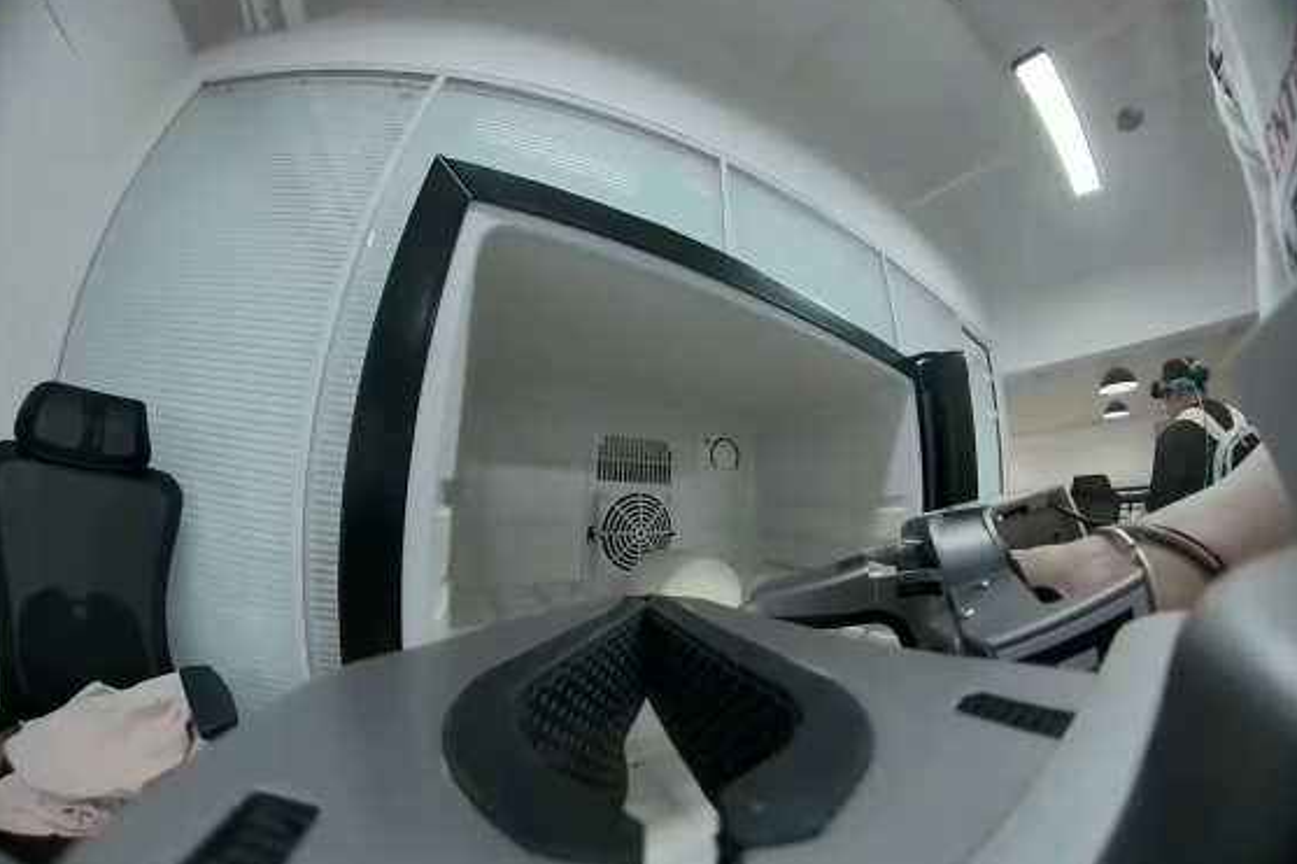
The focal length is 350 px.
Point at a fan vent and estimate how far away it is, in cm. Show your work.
Pixel: (632, 529)
Edges: (602, 546), (667, 509)
Size in the image = sqrt((667 - 602)**2 + (546 - 509)**2) = 75 px
Real size ~ 7.8 cm
Distance = focal length * real size / size in the image = 350 * 7.8 / 75 = 36.4 cm
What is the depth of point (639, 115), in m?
1.081
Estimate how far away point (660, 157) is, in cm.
109.0
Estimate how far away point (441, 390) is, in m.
0.111
